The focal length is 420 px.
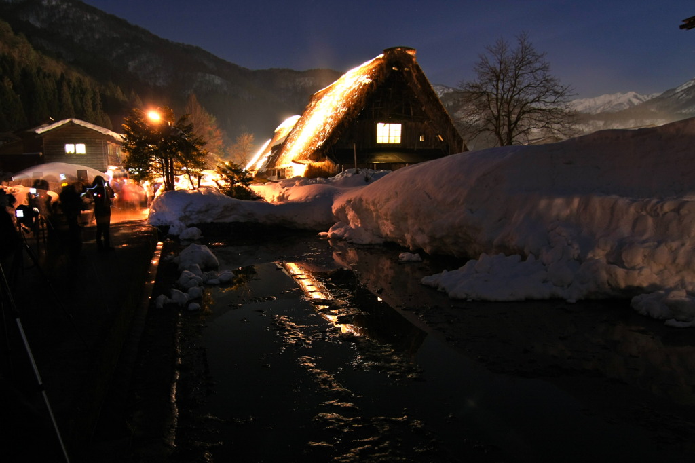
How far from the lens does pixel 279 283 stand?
8289 millimetres

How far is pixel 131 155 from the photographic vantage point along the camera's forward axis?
22.1 m

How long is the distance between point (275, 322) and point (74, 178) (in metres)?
33.9

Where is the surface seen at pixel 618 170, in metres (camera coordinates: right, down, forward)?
(5.00, -1.13, 7.82)

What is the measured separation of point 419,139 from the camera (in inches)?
975

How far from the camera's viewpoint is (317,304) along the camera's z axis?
6.85 meters

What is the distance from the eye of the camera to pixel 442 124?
79.4ft

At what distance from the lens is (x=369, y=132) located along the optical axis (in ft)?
78.4

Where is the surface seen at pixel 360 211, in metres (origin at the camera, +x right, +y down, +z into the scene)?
(0.41, -0.63, 13.26)

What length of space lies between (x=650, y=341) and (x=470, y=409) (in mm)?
2849

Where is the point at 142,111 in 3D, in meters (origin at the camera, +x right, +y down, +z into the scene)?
(-10.41, -6.08, 21.50)

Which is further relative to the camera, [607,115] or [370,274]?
[607,115]

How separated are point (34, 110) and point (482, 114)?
203 feet

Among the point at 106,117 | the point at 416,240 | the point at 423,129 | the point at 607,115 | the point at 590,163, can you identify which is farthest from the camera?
the point at 607,115

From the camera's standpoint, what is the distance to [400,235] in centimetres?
1142

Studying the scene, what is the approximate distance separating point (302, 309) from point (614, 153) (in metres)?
6.55

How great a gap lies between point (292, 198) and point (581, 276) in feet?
40.4

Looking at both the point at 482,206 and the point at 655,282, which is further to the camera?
the point at 482,206

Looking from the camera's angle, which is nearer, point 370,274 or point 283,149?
point 370,274

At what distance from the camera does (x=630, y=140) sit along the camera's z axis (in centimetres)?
794

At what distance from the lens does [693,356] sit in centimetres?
460

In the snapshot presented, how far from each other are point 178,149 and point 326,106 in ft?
28.7

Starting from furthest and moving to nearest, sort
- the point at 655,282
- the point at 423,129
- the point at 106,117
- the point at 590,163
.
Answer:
1. the point at 106,117
2. the point at 423,129
3. the point at 590,163
4. the point at 655,282
